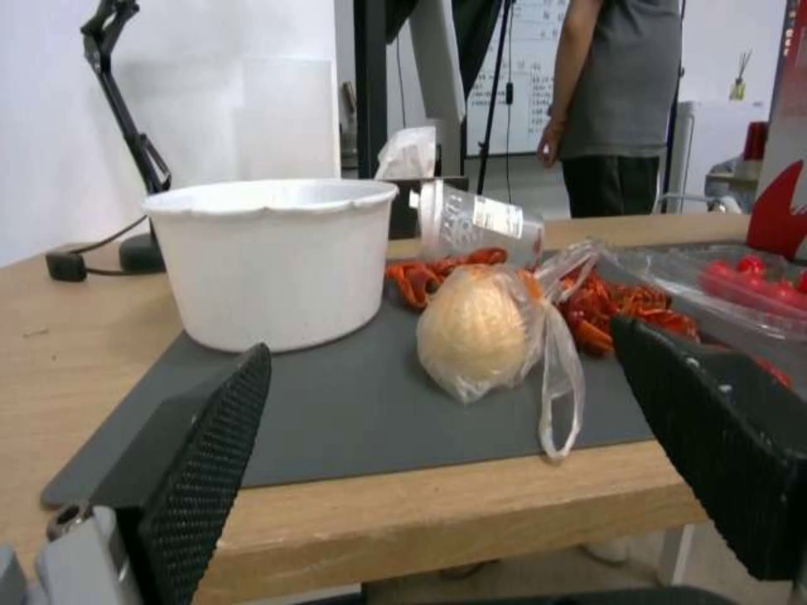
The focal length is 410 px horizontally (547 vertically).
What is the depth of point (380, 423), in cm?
27.2
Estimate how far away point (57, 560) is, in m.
0.06
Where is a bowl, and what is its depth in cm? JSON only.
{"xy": [269, 260], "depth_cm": 32.5}
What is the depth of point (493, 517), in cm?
20.8
